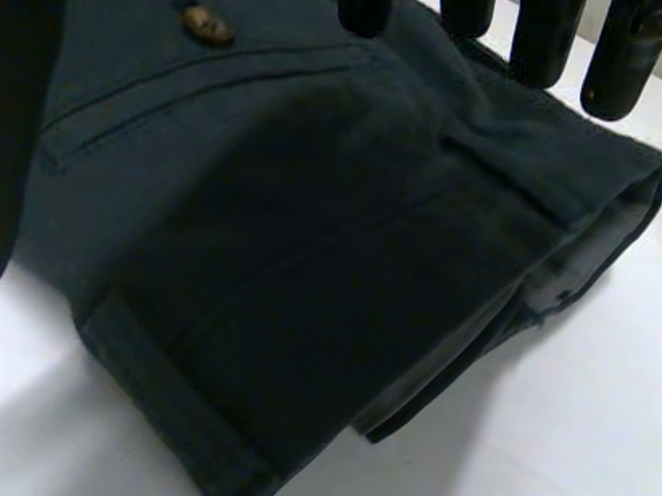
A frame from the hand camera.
(1) depth of point <91, 369>
[a] 16.0 cm [b] 5.2 cm [c] 9.1 cm
Solution: [a]
(2) the depth at point <36, 279>?
[a] 8.2 cm [b] 17.4 cm
Solution: [b]
(3) Which is at less depth: point <68, 393> or point <530, 414>?
[a] point <68, 393> [b] point <530, 414>
Solution: [a]
(4) Could you estimate how far point <387, 480> is from the camera?
[a] 3.4 cm [b] 35.1 cm [c] 16.2 cm [d] 7.5 cm
Solution: [c]
(5) What distance is point <400, 409> from the camera at?
[a] 10.2 cm [b] 17.4 cm
Solution: [b]
(6) How far do you reckon point <387, 480> is from point <36, 279>?
[a] 5.6 cm [b] 10.9 cm [c] 2.9 cm
Solution: [b]
